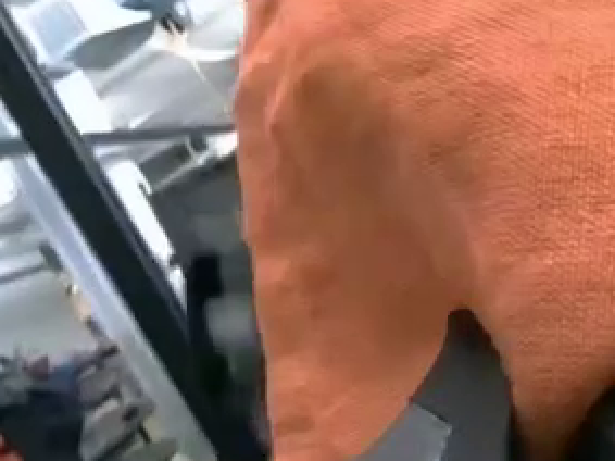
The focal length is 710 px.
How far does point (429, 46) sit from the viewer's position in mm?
103

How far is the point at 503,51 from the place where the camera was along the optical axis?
0.10 meters

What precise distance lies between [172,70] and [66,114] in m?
3.80

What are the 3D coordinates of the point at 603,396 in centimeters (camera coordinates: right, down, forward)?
(3.3, 1.9, 7.4)

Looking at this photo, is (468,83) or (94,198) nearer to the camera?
(468,83)

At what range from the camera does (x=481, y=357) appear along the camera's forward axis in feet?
0.28

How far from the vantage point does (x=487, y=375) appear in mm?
81

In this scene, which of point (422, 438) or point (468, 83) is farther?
point (468, 83)

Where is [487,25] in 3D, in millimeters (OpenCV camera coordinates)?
(26, -30, 99)

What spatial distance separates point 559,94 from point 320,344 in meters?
0.07

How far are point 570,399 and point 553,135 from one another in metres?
0.03

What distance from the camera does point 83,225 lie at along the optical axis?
0.62 meters

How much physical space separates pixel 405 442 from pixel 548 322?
0.078 feet

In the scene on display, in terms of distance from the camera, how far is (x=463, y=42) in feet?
0.33

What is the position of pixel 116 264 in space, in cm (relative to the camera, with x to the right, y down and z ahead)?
(-14.8, 2.7, 61.0)

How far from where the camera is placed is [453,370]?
8.3 cm

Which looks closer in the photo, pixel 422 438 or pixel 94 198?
pixel 422 438

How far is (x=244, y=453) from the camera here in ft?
1.95

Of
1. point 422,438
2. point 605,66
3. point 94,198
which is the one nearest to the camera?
point 422,438

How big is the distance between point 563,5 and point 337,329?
69 mm

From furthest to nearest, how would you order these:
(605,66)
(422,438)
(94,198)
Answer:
(94,198)
(605,66)
(422,438)

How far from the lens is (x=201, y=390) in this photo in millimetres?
598
